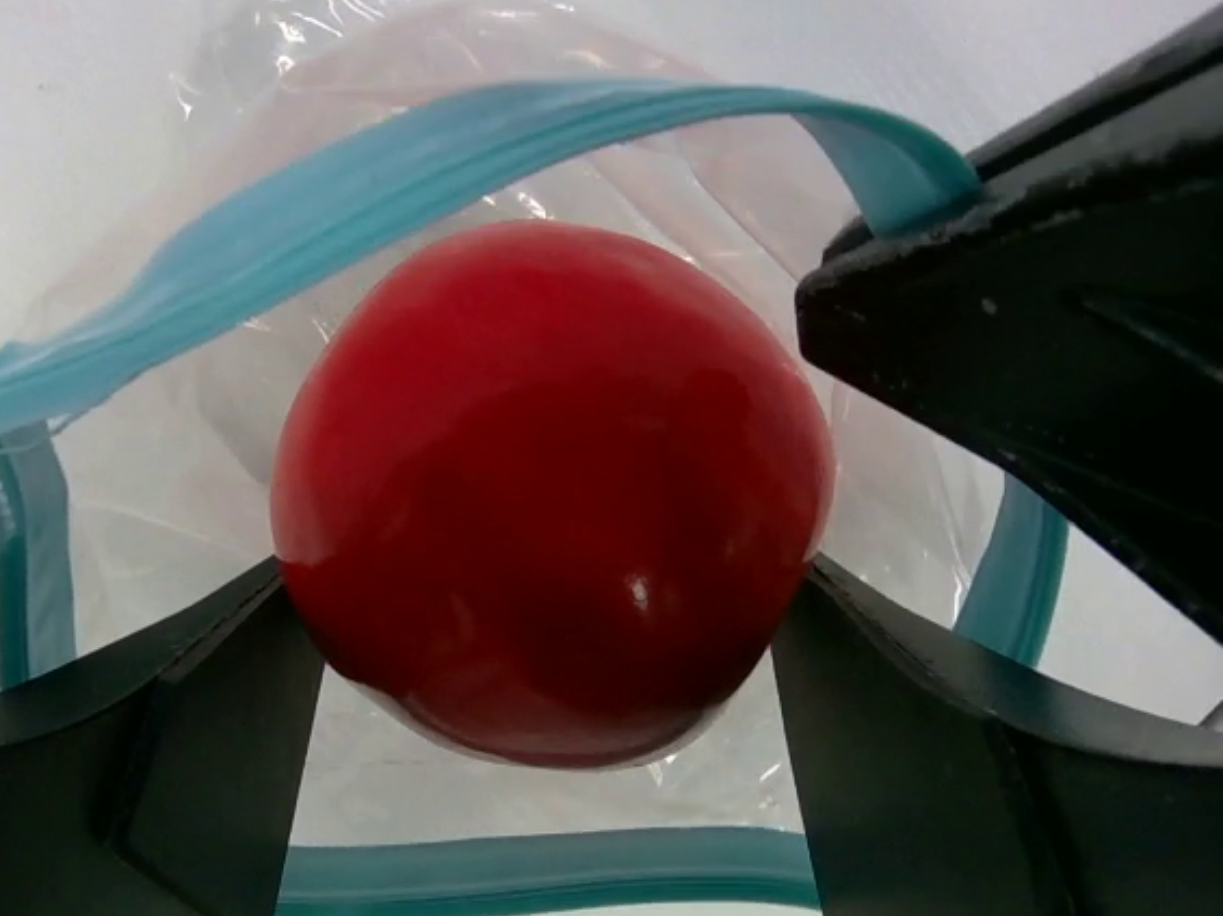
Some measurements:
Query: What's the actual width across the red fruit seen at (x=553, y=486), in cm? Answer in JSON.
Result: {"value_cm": 6.8}
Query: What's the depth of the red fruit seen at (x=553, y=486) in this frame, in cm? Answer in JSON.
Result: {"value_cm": 9.8}
